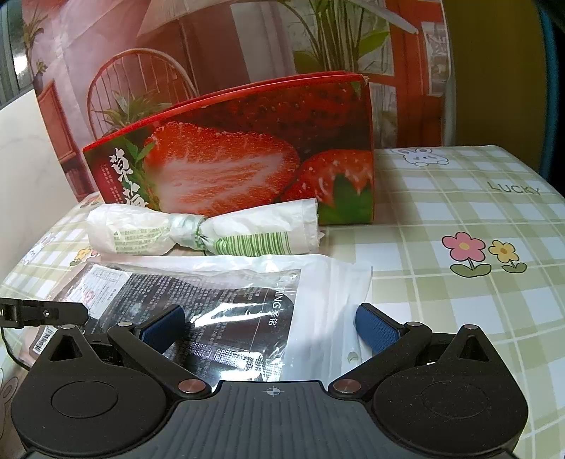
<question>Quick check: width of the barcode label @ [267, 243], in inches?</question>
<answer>0.7 in</answer>
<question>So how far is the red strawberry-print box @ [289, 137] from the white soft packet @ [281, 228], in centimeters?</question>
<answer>7.2 cm</answer>
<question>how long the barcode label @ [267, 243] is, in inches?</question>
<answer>2.5 in</answer>
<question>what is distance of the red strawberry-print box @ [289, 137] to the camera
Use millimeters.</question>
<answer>195 mm</answer>
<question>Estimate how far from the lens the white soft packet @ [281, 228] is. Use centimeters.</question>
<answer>20.5 cm</answer>
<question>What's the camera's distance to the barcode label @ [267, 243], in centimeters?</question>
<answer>20.9 cm</answer>
